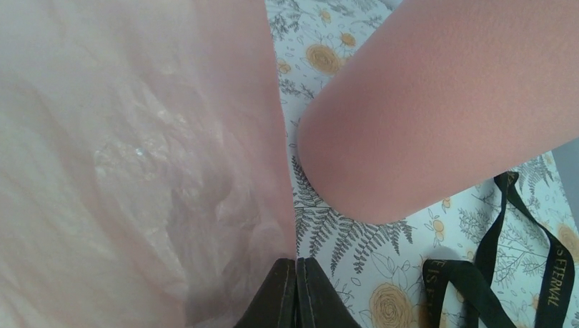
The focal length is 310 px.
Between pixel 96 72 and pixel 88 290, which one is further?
pixel 96 72

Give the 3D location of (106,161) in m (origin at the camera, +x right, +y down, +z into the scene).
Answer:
(-0.107, -0.001, 0.180)

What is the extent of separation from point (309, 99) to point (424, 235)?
0.526 ft

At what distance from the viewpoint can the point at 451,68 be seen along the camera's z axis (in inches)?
5.11

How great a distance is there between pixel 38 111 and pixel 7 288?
96 mm

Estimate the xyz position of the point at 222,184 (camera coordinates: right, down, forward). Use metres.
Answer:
(-0.043, 0.013, 0.200)

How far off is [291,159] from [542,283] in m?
0.294

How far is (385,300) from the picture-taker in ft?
0.753

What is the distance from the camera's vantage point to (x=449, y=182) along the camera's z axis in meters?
0.176

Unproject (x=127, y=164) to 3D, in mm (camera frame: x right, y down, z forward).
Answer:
(-97, 0, 184)

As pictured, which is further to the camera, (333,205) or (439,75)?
(333,205)

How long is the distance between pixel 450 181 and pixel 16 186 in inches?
9.40

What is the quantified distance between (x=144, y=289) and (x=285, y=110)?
16.9cm

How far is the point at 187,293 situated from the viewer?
17.2 centimetres

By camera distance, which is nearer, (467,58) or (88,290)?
(467,58)

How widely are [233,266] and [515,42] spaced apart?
0.574 ft

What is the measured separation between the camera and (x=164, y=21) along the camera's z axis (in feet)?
0.721

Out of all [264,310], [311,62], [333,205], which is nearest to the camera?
[264,310]

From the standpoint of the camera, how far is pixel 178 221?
0.183 meters

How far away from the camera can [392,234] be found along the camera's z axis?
0.258 metres

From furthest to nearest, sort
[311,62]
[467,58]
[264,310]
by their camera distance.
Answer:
[311,62], [467,58], [264,310]

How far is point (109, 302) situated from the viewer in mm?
161

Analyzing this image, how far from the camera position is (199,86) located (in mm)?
217
